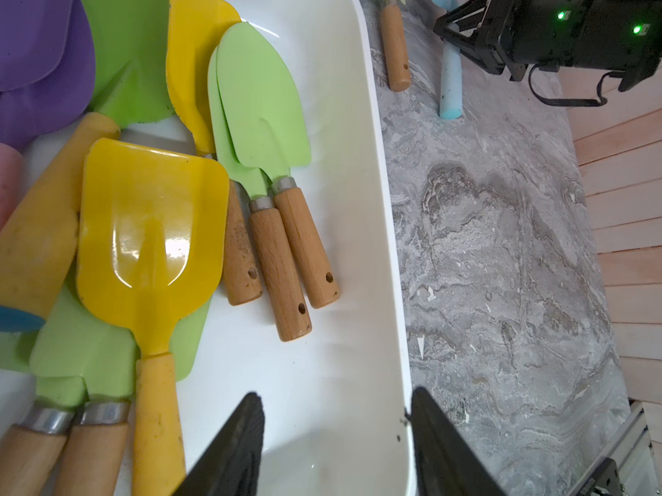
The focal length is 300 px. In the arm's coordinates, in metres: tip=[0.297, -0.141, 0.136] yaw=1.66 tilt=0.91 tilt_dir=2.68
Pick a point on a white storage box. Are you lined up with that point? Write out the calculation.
White storage box: pixel (384, 216)
Spot straight below the gripper: (232, 362)
Gap right in the image: about 0.064 m
Gap up in the image: about 0.081 m
Image right, in the arm's axes = (cos(yaw), sin(yaw)) = (cos(1.66), sin(1.66)) = (-0.089, 0.996)
Image up, in the arm's axes = (-sin(yaw), cos(yaw)) = (-0.996, -0.089)
Move = gap right * image right + gap up * image up = 0.064 * (-0.089, 0.996) + 0.081 * (-0.996, -0.089) = (-0.086, 0.057) m
Goal = tip + move = (0.297, -0.141) + (-0.086, 0.057) = (0.211, -0.084) m
Length of the move = sqrt((-0.086)^2 + 0.057^2) = 0.103 m
Lined up (within 0.02 m)? 0.103 >= 0.02, so no
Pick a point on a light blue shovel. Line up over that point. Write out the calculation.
Light blue shovel: pixel (450, 79)
Spot straight below the gripper: (232, 362)
Gap right in the image: about 0.218 m
Gap up in the image: about 0.277 m
Image right, in the arm's axes = (cos(yaw), sin(yaw)) = (cos(1.66), sin(1.66)) = (-0.089, 0.996)
Image up, in the arm's axes = (-sin(yaw), cos(yaw)) = (-0.996, -0.089)
Move = gap right * image right + gap up * image up = 0.218 * (-0.089, 0.996) + 0.277 * (-0.996, -0.089) = (-0.295, 0.192) m
Goal = tip + move = (0.297, -0.141) + (-0.295, 0.192) = (0.002, 0.051) m
Length of the move = sqrt((-0.295)^2 + 0.192^2) = 0.352 m
Lined up already (within 0.02 m)? 0.352 >= 0.02, so no
